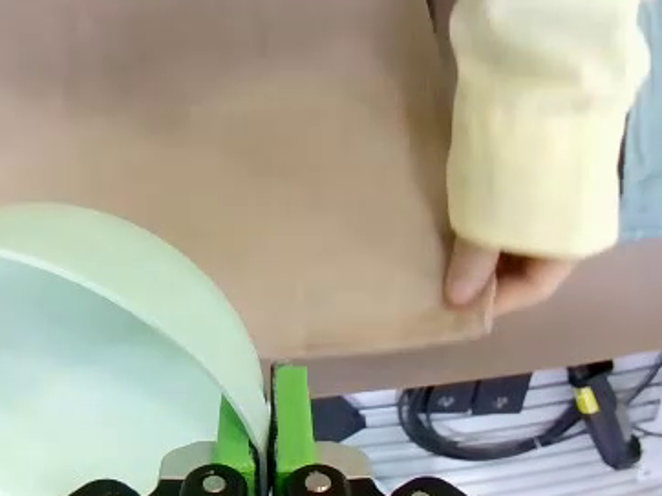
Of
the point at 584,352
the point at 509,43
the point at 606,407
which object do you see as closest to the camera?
the point at 509,43

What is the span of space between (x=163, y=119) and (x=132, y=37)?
5.0cm

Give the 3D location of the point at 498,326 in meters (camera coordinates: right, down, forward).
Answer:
(0.131, 0.061, 0.508)

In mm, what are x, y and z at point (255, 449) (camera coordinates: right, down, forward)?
(-14, 39, 124)

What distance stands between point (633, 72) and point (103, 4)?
27.6 cm

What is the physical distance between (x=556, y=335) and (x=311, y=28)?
0.317m

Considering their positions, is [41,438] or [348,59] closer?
[41,438]

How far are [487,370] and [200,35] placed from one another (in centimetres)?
34.4

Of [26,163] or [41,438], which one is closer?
[41,438]

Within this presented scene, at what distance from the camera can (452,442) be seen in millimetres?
763

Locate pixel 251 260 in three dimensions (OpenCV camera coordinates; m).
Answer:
(-0.042, 0.007, 0.351)

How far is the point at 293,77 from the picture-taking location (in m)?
0.353

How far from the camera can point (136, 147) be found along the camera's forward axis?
0.352 metres

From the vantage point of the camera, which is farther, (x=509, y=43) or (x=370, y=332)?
(x=370, y=332)

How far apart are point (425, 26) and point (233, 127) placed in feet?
0.393

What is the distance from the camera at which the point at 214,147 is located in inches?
13.90

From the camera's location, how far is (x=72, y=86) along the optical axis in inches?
13.70

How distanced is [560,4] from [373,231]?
0.508ft

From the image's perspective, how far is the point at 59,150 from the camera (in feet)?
1.141

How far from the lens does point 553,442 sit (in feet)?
2.525

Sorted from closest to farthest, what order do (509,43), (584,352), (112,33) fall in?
(509,43)
(112,33)
(584,352)

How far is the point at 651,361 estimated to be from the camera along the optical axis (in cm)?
73.2

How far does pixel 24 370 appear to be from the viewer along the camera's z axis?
0.537ft
